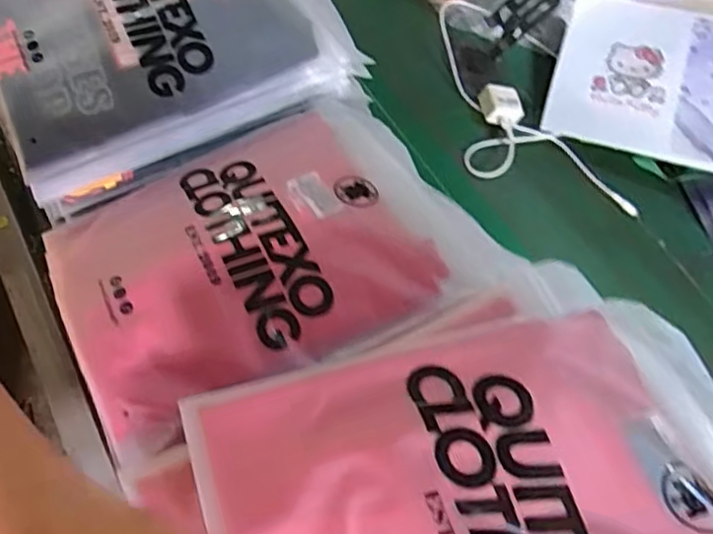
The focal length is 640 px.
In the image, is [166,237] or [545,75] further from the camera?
[545,75]

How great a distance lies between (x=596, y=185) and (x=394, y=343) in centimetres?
45.7

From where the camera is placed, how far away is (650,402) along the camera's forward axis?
0.452m

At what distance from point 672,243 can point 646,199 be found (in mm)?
56

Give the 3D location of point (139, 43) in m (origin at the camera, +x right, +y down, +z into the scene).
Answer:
(-0.200, -0.207, 0.546)

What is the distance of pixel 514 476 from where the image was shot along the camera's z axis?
1.324 feet

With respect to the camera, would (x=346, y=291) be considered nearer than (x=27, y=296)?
Yes

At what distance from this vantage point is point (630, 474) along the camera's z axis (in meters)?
0.417

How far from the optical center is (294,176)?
553 mm

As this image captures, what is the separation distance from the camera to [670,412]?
455 mm

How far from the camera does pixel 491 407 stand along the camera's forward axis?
1.375ft

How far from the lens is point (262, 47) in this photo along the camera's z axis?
1.885 feet

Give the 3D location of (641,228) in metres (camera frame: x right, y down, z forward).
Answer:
(0.302, -0.051, 0.803)

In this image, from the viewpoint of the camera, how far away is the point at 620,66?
0.844m

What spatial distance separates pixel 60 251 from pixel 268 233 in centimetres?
19.0

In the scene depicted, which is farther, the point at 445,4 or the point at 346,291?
the point at 445,4

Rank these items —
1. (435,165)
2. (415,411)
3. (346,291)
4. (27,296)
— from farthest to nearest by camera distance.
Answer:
(435,165), (27,296), (346,291), (415,411)

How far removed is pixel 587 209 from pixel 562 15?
26.3cm

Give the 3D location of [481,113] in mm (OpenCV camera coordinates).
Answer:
(143, -192, 820)

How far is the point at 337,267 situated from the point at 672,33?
0.594 m

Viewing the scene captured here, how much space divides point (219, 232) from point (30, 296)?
0.790 feet

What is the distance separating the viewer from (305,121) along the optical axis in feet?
1.955

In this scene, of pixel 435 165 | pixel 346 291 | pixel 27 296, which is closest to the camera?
pixel 346 291
